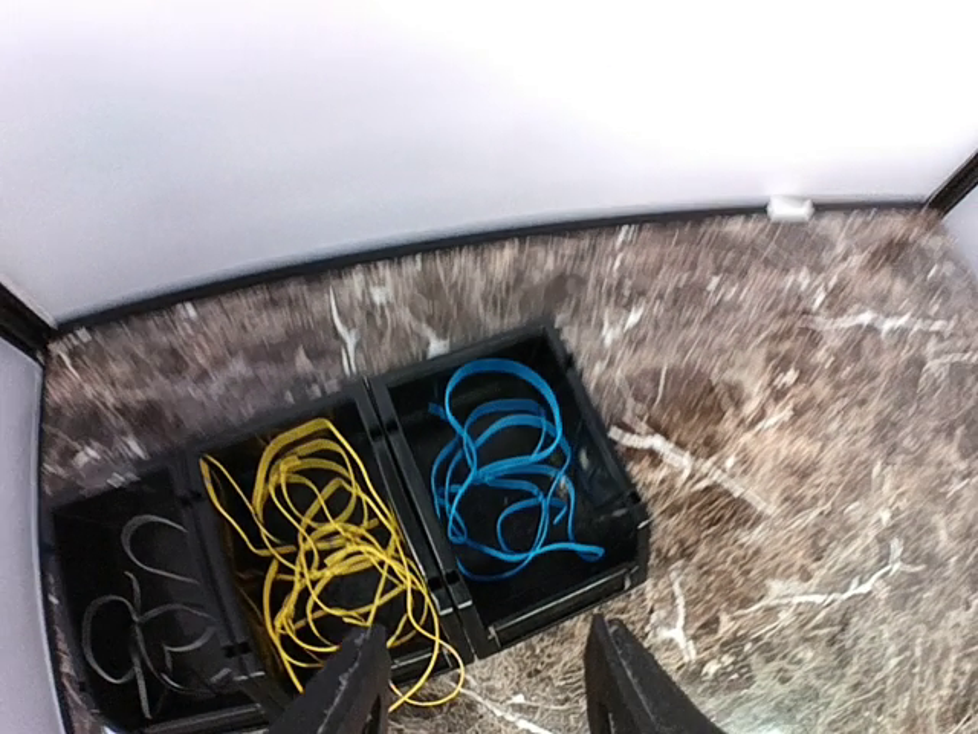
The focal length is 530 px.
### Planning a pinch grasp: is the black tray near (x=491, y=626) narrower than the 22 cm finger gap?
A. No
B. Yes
B

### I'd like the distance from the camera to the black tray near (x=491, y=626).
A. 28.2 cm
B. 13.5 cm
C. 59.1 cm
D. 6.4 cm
A

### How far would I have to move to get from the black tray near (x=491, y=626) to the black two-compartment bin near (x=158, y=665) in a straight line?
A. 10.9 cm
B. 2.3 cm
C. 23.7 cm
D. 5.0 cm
C

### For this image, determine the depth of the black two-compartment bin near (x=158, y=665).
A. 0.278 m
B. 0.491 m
A

